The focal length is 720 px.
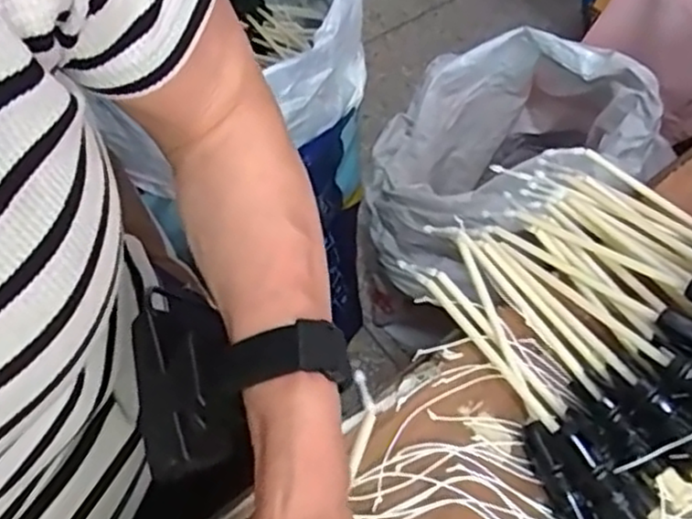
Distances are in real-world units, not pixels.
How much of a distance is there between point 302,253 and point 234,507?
5.89 inches

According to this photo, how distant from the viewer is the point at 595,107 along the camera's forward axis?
862 millimetres

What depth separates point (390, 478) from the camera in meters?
0.41

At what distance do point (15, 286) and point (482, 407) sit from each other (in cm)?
29.4

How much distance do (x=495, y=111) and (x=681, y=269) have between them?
0.50 meters

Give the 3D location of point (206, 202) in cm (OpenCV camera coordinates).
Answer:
(-6.5, -2.7, 33.2)

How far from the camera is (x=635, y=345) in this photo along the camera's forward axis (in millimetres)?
425

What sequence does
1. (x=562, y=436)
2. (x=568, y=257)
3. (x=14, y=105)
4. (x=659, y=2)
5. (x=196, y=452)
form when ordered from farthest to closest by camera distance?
(x=659, y=2) > (x=568, y=257) > (x=562, y=436) > (x=196, y=452) > (x=14, y=105)

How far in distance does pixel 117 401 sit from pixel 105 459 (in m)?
0.03

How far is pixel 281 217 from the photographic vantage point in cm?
32.6

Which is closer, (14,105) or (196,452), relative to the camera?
(14,105)

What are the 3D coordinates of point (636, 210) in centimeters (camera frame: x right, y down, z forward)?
(19.5, -3.3, 48.4)

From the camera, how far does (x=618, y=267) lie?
45.6 cm

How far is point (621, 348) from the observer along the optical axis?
0.43 meters

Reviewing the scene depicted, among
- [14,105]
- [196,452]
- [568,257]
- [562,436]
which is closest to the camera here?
[14,105]

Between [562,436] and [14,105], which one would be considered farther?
[562,436]

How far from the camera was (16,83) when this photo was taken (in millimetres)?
197

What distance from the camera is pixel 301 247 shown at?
32.7 cm

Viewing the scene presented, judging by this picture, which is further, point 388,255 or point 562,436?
point 388,255

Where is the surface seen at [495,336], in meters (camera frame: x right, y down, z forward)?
(0.091, 0.047, 0.443)

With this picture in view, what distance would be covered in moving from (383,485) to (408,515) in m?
0.02

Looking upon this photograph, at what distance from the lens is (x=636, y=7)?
84.1 cm

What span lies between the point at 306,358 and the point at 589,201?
0.905ft
